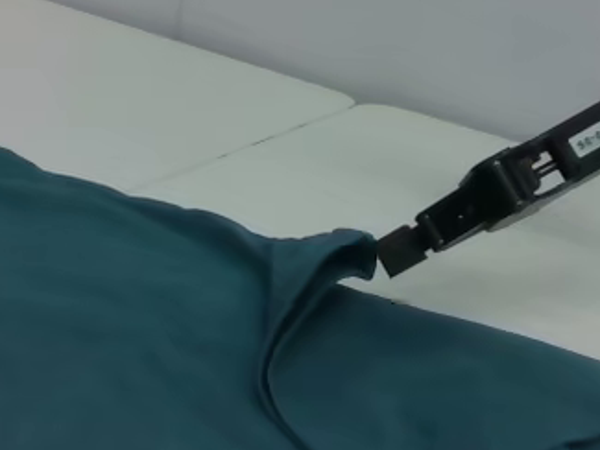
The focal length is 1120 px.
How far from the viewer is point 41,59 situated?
2.833 ft

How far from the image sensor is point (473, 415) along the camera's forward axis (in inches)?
17.80

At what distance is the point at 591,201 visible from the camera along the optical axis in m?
0.76

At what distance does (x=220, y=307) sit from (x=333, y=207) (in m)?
0.17

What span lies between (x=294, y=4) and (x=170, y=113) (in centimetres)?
20.4

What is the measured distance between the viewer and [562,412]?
461mm

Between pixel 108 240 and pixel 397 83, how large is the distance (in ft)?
1.37

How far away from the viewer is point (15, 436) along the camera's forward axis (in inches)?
15.75

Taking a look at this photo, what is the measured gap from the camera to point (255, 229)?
621 mm

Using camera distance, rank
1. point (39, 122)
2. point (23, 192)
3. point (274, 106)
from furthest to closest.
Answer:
point (274, 106) → point (39, 122) → point (23, 192)

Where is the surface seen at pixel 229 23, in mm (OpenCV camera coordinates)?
(-62, -178, 979)

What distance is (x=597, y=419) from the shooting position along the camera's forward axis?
18.10 inches

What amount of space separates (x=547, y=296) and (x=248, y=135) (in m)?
0.26

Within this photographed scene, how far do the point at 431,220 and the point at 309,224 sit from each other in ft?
0.42

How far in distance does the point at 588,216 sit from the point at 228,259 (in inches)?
11.05

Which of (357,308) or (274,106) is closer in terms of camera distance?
(357,308)

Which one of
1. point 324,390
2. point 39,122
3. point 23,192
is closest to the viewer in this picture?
point 324,390

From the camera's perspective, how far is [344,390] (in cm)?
46.0

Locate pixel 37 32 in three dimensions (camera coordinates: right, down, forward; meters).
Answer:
(-0.221, -0.163, 0.936)

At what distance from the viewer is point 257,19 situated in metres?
0.96

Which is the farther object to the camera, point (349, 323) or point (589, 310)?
point (589, 310)

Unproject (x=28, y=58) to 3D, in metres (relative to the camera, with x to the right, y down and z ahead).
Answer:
(-0.211, -0.130, 0.863)

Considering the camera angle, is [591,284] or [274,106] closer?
[591,284]
